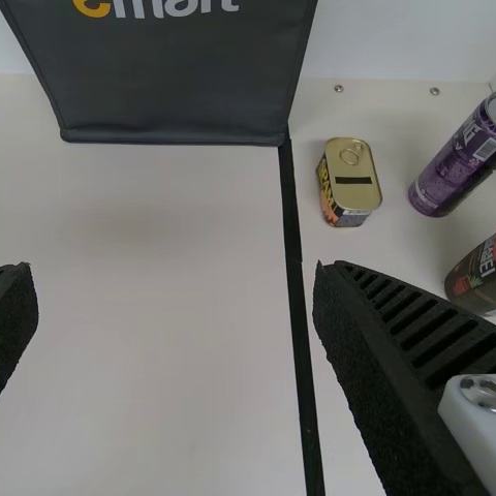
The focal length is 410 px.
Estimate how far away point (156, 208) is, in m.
0.498
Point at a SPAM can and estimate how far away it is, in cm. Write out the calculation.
Location: (349, 186)
Edges: (342, 138), (355, 227)
Span in the image = √((355 - 342)² + (227 - 138)²) = 90 px
True span ≈ 10.9 cm
Depth = focal length · true span / span in the image = 410 · 10.9 / 90 = 49.7 cm
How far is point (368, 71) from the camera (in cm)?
58.4
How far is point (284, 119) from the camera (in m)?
0.508
